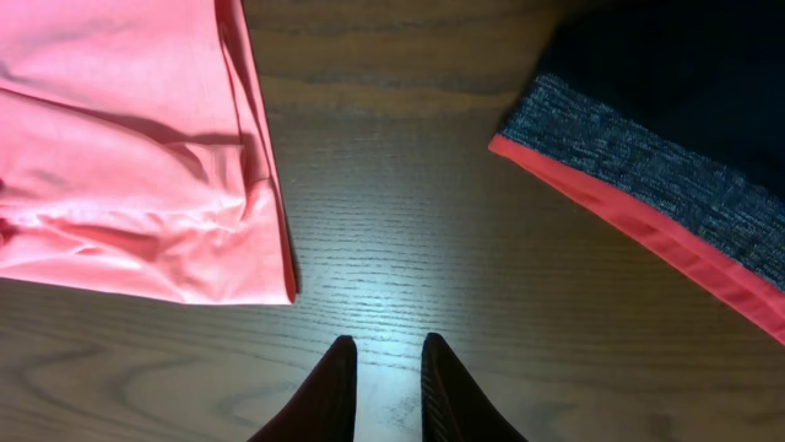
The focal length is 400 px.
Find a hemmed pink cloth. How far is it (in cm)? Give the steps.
Pixel: (734, 284)
Edge pixels: (638, 241), (658, 211)
Size in pixels = √((658 - 638)² + (241 - 211)²) = 36 px
Actual size ≈ 2.0 cm
Distance from the camera = focal length × actual size / size in pixels = 400 × 2.0 / 36 = 22.2 cm
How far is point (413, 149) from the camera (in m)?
0.230
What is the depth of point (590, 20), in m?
0.190
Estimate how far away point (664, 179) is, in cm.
20.0
